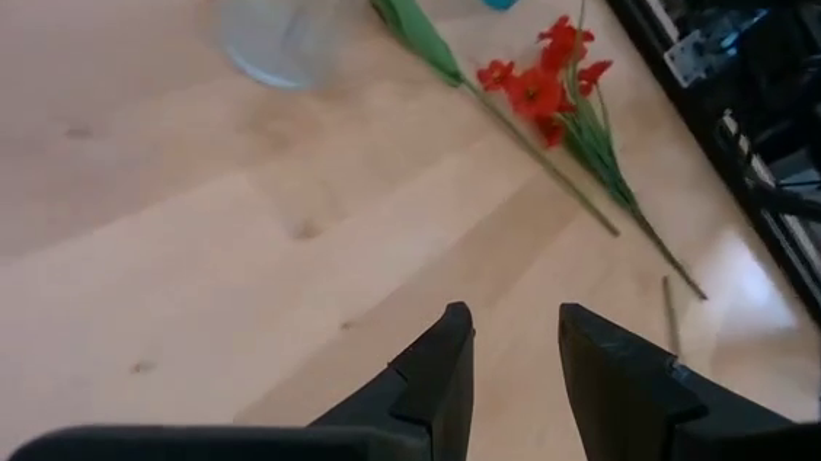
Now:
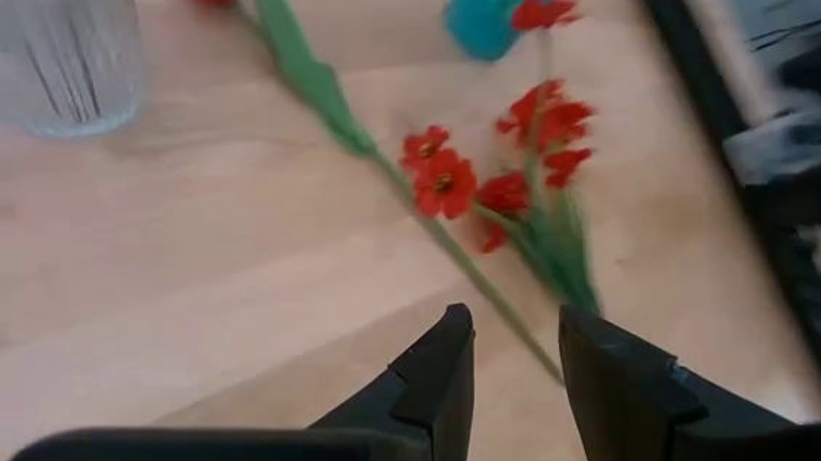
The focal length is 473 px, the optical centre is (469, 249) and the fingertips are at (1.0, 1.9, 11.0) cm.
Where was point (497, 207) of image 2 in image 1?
[554, 112]
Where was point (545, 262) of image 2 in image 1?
[589, 150]
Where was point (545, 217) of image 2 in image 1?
[583, 117]
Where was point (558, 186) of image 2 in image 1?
[588, 93]
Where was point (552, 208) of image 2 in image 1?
[586, 110]
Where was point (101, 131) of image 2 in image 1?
[307, 84]
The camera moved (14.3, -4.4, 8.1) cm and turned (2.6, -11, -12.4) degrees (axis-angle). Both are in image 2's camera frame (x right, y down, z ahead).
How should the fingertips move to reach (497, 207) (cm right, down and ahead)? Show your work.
In image 1: (554, 112)
Lens distortion: small
With the camera's turn undone = (554, 112) rotated by (-2.6, 11, 12.4) degrees = (677, 160)
Disparity in x = 677 - 497 = 180 px
Pixels from centre = 677 - 469 = 208 px
Depth = (focal length * move right - pixels from centre * move ahead) / disparity = (473 * 14.3 - 208 * 8.1) / 180 = (6763.9 - 1684.8) / 180 = 5079.1 / 180 = 28.2 cm
Right of the camera = (x - centre x) * depth / focal length = (497 - 469) * 28.2 / 473 = 1.7 cm
Down from the camera = (y - centre y) * depth / focal length = (207 - 249) * 28.2 / 473 = -2.5 cm
From the fingertips = (right, down, depth) - fingertips = (1.7, -2.5, 28.2) - (1.0, 1.9, 11.0) = (0.7, -4.4, 17.2) cm
Between the fingers? no
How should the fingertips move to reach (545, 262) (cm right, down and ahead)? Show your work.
In image 1: (589, 150)
Lens distortion: small
With the camera's turn undone = (589, 150) rotated by (-2.6, 11, 12.4) degrees = (708, 206)
Disparity in x = 708 - 545 = 163 px
Pixels from centre = 708 - 469 = 239 px
Depth = (focal length * move right - pixels from centre * move ahead) / disparity = (473 * 14.3 - 239 * 8.1) / 163 = (6763.9 - 1935.9) / 163 = 4828 / 163 = 29.6 cm
Right of the camera = (x - centre x) * depth / focal length = (545 - 469) * 29.6 / 473 = 4.8 cm
Down from the camera = (y - centre y) * depth / focal length = (262 - 249) * 29.6 / 473 = 0.8 cm
From the fingertips = (right, down, depth) - fingertips = (4.8, 0.8, 29.6) - (1.0, 1.9, 11.0) = (3.8, -1.1, 18.6) cm
Between the fingers? no
